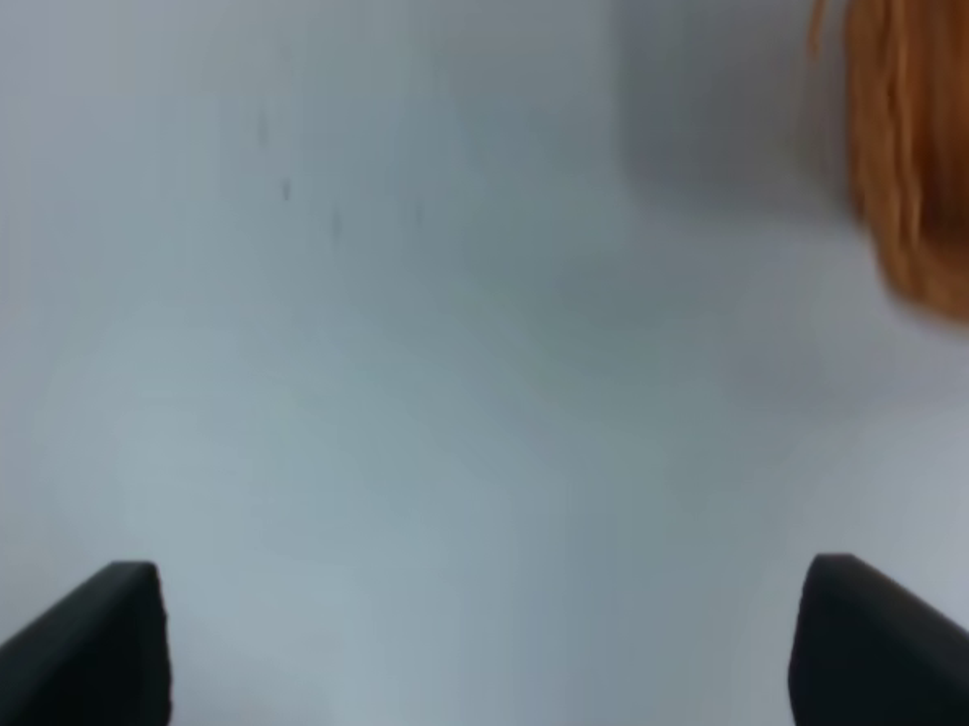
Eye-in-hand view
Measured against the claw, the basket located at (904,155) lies right.
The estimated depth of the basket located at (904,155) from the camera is 380 millimeters.
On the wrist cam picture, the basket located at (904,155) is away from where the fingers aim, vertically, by 9 millimeters up.
